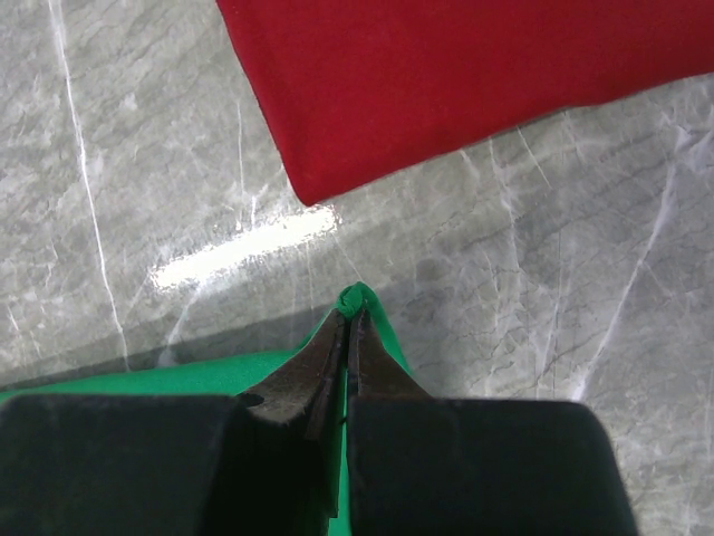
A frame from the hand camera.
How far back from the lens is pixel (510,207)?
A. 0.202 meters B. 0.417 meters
A.
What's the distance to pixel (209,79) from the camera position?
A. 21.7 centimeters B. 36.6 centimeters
A.
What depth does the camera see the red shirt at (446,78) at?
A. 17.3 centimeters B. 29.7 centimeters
A.
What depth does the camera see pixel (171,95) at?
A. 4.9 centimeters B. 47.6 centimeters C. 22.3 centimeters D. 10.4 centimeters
C.
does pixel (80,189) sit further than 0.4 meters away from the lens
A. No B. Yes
A.
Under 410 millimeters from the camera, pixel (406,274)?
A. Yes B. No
A.
